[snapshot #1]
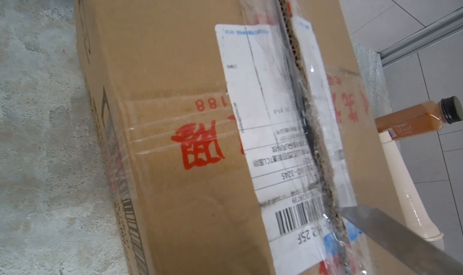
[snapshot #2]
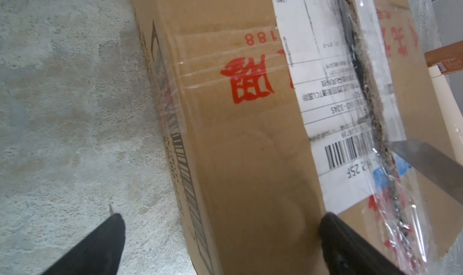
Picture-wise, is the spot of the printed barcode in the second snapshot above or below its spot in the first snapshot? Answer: above
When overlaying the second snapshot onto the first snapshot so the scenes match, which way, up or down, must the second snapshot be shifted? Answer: down
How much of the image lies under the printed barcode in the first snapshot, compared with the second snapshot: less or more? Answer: less
